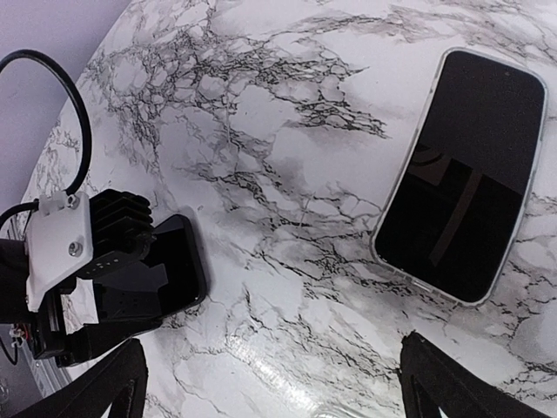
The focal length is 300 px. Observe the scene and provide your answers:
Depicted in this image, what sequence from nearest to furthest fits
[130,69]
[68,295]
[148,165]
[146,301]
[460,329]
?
[460,329], [146,301], [148,165], [68,295], [130,69]

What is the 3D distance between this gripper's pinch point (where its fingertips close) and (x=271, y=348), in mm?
91

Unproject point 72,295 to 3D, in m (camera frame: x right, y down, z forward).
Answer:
(-0.236, 0.105, 0.293)

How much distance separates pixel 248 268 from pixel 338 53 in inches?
6.75

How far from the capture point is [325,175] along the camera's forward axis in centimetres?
18.8

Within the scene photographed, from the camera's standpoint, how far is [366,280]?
16.1cm

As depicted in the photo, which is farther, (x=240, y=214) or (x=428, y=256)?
(x=240, y=214)

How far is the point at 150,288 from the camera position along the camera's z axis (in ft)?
0.709

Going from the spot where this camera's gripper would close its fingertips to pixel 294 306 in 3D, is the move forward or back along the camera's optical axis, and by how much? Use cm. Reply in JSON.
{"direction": "forward", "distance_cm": 8.3}

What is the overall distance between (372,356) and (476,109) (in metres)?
0.155

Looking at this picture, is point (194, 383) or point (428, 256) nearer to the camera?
point (428, 256)

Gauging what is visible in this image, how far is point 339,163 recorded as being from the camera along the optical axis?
185 mm

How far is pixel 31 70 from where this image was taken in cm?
39.5

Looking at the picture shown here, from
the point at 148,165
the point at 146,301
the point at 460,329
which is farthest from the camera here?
the point at 148,165

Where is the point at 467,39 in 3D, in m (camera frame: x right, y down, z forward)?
(0.141, -0.120, 0.160)

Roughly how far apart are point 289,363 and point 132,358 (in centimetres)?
11.2

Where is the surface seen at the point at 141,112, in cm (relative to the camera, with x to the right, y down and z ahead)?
(-14.4, -10.5, 30.2)

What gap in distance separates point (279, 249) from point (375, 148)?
0.288ft

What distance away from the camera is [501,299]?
123 millimetres

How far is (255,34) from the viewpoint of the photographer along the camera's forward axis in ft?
0.821

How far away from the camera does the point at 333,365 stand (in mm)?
157

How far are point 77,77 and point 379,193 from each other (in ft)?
1.947

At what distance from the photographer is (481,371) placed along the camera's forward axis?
0.387 ft

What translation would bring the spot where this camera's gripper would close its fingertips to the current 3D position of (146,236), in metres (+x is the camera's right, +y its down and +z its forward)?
(-0.058, -0.038, 0.036)

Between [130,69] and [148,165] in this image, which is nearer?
[148,165]

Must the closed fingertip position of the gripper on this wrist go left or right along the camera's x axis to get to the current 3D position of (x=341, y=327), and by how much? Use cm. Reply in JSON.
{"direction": "right", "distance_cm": 3.9}

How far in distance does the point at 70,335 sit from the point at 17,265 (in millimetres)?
54
